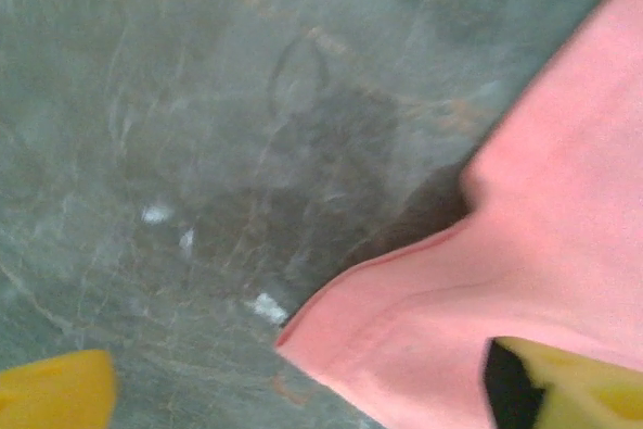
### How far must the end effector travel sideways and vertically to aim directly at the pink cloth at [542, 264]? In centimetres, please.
Shift it 7.1 cm to the right and 0.3 cm up.

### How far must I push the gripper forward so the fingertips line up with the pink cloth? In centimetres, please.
Around 3.5 cm forward.

